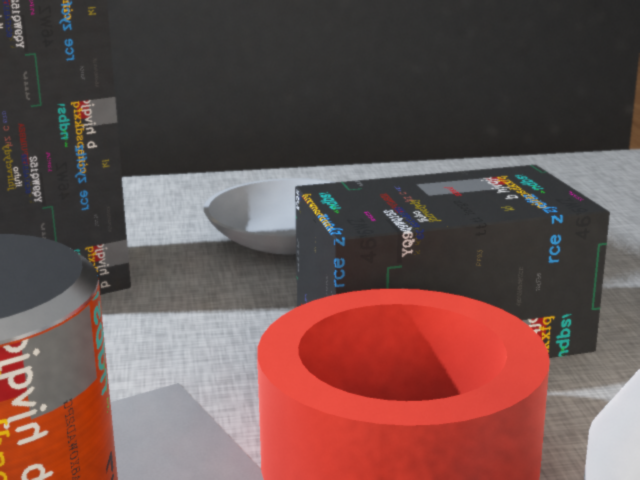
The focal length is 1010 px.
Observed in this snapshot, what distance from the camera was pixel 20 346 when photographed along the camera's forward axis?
0.254m

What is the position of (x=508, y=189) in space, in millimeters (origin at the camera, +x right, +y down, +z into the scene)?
(88, -24, 472)

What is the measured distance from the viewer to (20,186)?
1.617ft

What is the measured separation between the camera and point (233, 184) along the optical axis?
706 mm

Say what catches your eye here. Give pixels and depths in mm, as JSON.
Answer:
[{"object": "box", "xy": [462, 245], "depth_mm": 431}]

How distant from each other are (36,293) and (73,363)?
0.021 meters

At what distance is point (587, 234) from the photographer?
445 millimetres

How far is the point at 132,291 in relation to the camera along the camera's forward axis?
0.538 metres

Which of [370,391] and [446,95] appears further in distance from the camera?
[446,95]

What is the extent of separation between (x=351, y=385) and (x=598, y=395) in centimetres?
10.8

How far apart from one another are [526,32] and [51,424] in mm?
610

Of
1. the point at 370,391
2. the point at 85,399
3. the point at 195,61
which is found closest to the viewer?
the point at 85,399

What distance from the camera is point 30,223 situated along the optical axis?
0.501 meters

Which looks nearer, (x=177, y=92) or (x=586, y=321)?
(x=586, y=321)

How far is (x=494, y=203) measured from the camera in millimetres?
454

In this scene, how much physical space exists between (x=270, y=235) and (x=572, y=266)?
0.572 feet

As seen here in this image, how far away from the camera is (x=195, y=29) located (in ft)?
2.460

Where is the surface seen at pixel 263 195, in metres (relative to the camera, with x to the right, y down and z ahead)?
(-0.036, -0.028, 0.638)
